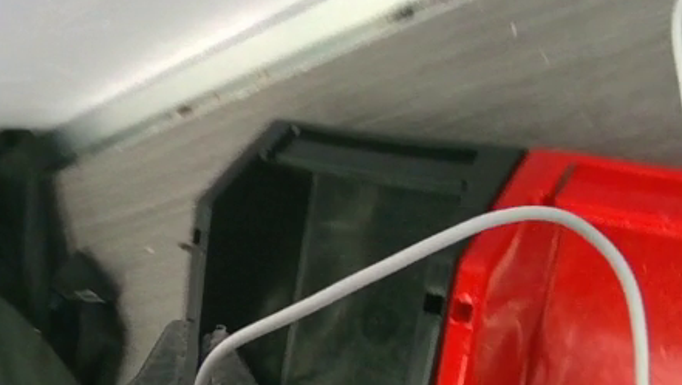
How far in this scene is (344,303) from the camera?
343 millimetres

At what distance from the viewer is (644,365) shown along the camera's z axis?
0.273 meters

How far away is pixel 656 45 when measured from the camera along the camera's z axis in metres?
0.281

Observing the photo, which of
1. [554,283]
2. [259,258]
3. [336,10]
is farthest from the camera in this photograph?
[336,10]

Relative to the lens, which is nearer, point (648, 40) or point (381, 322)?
point (648, 40)

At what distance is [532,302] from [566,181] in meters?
0.052

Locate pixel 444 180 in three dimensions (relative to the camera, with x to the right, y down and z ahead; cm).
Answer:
(3.8, -0.4, 27.0)

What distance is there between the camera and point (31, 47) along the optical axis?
1.131 feet

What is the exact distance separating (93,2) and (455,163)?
0.184 m

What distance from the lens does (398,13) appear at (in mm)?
336

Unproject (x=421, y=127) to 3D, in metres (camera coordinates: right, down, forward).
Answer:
(0.035, -0.029, 0.325)

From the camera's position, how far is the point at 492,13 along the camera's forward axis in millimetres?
311

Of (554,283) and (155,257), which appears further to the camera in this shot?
(155,257)

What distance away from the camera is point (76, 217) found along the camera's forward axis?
45.2 centimetres

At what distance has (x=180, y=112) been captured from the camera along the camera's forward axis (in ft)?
1.333

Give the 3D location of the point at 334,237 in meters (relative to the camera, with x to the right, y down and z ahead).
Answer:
(-0.004, 0.023, 0.347)

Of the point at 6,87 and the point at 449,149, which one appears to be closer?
the point at 449,149

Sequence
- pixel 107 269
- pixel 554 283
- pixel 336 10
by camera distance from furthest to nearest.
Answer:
pixel 107 269 > pixel 336 10 > pixel 554 283

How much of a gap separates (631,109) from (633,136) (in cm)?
1.1

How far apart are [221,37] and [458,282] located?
0.720 feet

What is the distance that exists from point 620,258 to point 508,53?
3.96 inches

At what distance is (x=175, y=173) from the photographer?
40.4 cm

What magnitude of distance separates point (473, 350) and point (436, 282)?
0.085 ft
